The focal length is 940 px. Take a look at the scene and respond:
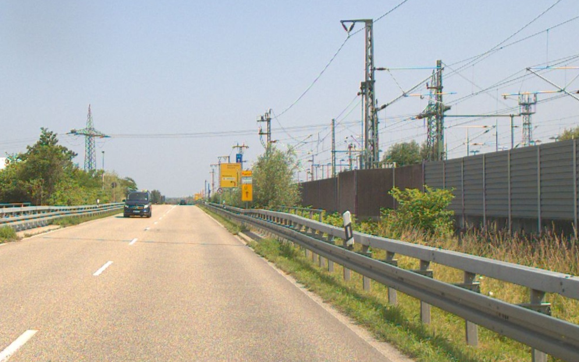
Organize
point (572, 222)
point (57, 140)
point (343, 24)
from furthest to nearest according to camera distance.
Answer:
point (57, 140), point (343, 24), point (572, 222)

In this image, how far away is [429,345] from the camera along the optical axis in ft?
31.0

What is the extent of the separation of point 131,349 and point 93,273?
388 inches

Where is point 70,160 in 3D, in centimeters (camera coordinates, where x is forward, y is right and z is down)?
(5799, -1369, -121)

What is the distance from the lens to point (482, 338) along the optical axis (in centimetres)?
1172

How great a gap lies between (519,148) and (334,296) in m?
16.3

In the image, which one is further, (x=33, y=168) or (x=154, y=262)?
(x=33, y=168)

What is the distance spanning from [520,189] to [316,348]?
2054cm

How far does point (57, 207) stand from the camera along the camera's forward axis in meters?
53.6

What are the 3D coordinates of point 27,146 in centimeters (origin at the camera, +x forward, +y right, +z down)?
(5473, -1555, -193)

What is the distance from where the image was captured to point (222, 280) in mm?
17938

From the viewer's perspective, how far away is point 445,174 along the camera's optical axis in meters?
37.5

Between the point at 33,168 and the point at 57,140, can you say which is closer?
the point at 33,168

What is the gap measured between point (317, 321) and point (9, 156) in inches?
1988

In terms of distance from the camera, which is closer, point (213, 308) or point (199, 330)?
point (199, 330)

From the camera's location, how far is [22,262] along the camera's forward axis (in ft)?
70.7

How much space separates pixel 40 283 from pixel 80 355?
25.6 feet

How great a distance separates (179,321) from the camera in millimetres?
11850

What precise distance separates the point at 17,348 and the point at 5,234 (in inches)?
875

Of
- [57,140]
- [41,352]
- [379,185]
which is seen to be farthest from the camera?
[57,140]

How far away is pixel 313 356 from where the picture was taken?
936 centimetres

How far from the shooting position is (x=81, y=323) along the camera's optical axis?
11.5 meters

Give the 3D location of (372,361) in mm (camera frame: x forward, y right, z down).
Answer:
(9169, 792, 1665)
